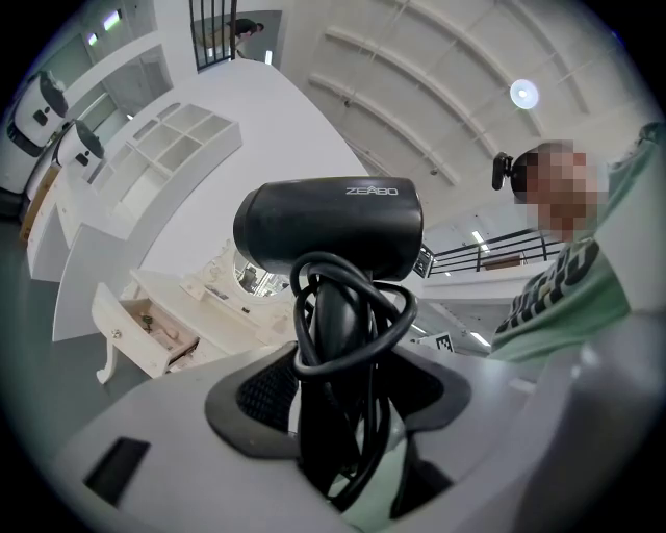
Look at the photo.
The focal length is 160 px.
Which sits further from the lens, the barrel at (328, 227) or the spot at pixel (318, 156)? The spot at pixel (318, 156), it's more distant.
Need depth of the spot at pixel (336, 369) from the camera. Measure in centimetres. Maybe 7.7 cm.
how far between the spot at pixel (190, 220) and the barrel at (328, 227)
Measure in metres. Just about 1.345 m.
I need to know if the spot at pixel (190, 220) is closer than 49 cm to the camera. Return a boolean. false
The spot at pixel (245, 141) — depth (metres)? 1.093 m.
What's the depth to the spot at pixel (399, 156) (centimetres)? Estimated at 404.8 cm.
